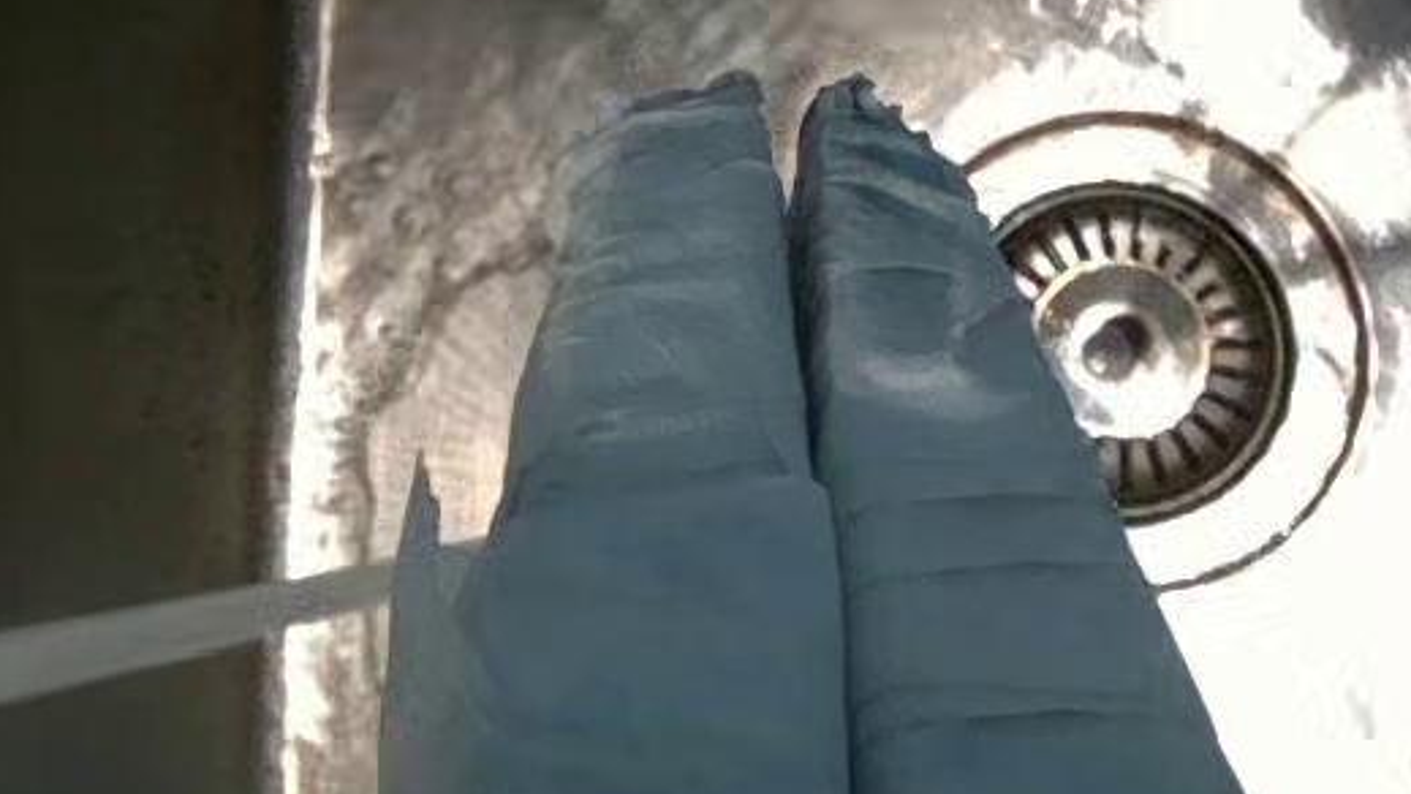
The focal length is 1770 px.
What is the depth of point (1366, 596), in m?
0.431
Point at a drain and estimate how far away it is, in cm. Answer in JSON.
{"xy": [1181, 262], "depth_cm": 44.7}
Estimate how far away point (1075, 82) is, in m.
0.456
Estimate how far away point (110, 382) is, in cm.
45.8
